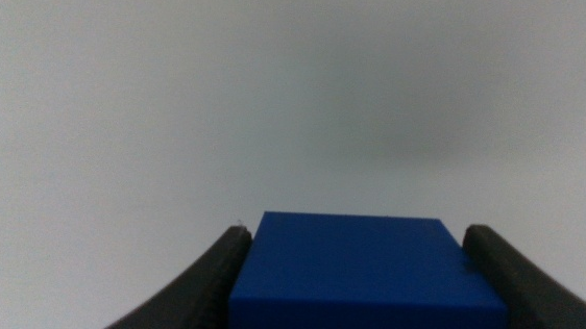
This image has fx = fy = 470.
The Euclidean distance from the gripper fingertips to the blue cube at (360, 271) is 17 mm.
